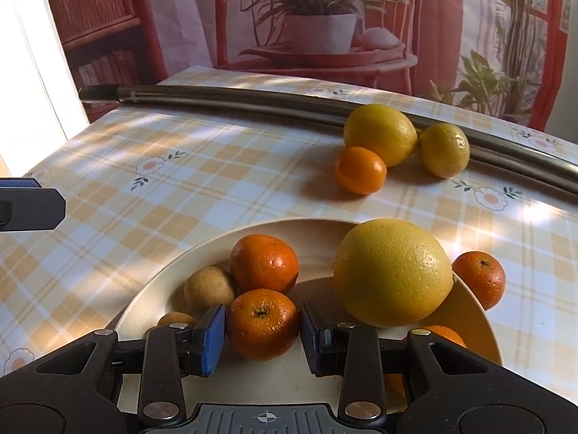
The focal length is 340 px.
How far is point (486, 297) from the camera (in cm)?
15.9
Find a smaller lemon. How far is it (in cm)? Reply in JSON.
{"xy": [442, 143], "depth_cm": 24.2}
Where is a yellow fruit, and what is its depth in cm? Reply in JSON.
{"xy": [391, 270], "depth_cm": 14.7}
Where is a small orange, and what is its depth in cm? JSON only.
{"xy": [261, 320], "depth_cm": 13.0}
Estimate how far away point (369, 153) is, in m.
0.248
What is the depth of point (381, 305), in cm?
14.9
